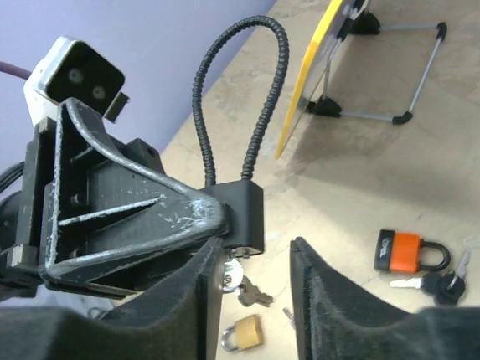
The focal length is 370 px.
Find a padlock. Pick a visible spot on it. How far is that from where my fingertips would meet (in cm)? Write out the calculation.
Where the fingertips would meet: at (256, 244), depth ~ 15.0 cm
Padlock: at (400, 246), depth ~ 38.4 cm
Ahead = object depth - fingertip depth = 38.4 - 15.0 = 23.4 cm
Right of the fingertips ~ 15.0 cm
Down from the fingertips ~ 2.7 cm
Distance = sqrt(ahead**2 + right**2 + down**2) = sqrt(23.4**2 + 15.0**2 + 2.7**2) = 27.9 cm
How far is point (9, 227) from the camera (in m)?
0.201
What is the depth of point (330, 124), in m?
0.523
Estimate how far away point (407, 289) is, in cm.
38.5
